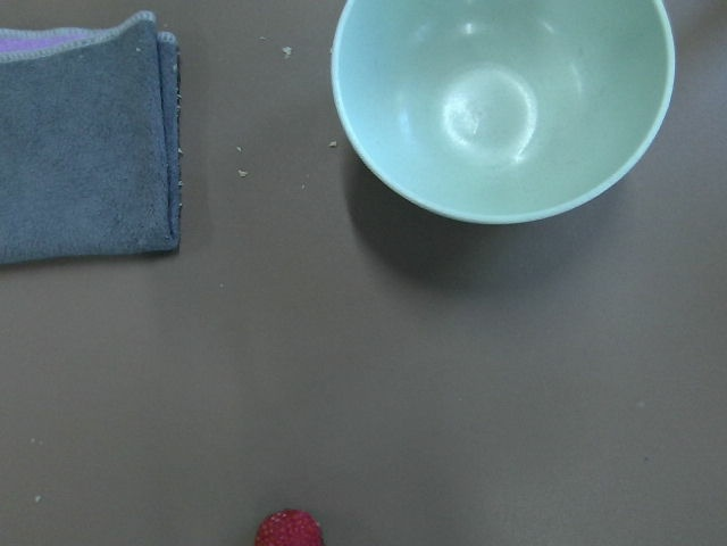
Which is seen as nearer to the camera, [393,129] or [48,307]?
[393,129]

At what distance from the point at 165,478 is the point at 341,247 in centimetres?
14.5

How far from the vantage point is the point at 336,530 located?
0.250m

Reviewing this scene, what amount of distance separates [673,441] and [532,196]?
0.429 ft

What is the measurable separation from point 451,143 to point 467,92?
28 millimetres

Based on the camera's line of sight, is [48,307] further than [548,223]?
Yes

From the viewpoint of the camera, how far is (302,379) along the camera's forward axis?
26.0cm

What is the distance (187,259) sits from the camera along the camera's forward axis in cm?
27.3

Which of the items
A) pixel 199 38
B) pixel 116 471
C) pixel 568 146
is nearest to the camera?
pixel 568 146

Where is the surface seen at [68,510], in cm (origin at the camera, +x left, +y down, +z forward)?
(15.0, 12.1, 26.5)

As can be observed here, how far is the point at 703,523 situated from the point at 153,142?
1.041ft

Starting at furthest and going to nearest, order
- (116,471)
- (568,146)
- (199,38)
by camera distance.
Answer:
1. (199,38)
2. (116,471)
3. (568,146)

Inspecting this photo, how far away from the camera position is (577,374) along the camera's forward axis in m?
0.247

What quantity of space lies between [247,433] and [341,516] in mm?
60

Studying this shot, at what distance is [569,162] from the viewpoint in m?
0.234

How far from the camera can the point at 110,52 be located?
0.914ft

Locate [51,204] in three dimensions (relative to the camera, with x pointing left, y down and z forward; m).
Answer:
(0.162, -0.035, 0.271)

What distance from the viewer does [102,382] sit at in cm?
27.0

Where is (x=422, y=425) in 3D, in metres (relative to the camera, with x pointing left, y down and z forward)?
(-0.027, 0.074, 0.252)

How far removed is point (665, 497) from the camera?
9.35 inches

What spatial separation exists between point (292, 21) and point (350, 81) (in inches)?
3.44

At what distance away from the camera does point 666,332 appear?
245mm
